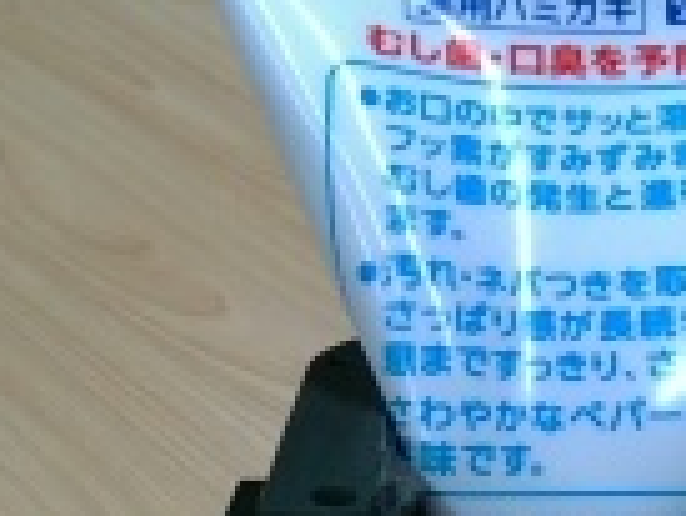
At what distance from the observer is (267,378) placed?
33.4 cm

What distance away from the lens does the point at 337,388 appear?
0.093 metres

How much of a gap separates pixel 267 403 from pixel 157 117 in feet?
0.502

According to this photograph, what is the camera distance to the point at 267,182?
40.0 centimetres

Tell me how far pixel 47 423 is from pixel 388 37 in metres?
0.273

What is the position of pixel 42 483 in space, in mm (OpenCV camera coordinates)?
(-85, 65, 317)

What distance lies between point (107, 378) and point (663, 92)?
28.3 cm

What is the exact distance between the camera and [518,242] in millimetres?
82

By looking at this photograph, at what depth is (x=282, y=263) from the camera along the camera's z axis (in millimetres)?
369

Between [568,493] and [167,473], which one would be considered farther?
[167,473]

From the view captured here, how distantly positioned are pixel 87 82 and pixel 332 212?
389 mm

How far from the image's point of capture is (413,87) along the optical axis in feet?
0.274

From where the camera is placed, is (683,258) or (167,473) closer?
(683,258)

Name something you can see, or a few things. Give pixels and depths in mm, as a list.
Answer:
- tube [568,258]: 82 mm

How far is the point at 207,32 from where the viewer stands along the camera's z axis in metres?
0.474

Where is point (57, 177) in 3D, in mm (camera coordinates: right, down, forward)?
(-102, -28, 416)

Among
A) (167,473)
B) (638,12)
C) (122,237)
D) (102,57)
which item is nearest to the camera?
(638,12)

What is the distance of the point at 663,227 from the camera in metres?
0.081
